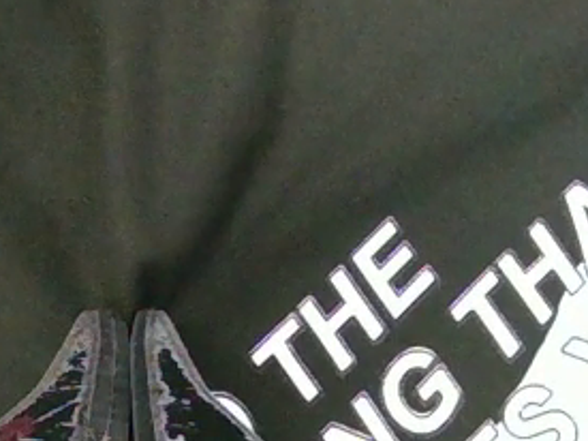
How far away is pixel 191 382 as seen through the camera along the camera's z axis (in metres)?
0.111

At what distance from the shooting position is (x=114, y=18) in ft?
0.496

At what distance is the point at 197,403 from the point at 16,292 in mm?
56

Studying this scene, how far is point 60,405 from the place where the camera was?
0.099 meters

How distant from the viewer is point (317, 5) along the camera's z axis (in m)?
0.155

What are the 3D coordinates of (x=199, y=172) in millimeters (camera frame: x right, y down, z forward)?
(-16, -8, 152)

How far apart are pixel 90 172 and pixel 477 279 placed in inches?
2.57

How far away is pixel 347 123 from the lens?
0.155 m

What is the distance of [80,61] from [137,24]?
1.1 centimetres

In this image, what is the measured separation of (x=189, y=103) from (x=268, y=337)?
4.0 cm

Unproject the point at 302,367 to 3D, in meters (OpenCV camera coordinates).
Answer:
(0.001, 0.024, 0.153)

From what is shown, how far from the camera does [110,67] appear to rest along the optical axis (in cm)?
15.1

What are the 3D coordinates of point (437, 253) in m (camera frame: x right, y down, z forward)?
(0.023, 0.005, 0.156)

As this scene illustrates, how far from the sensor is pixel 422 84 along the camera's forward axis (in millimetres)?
157

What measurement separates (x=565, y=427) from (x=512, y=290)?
2.3 centimetres

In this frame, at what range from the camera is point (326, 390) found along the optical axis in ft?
0.503

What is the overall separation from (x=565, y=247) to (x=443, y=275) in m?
0.020

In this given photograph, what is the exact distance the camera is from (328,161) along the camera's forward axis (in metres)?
0.155
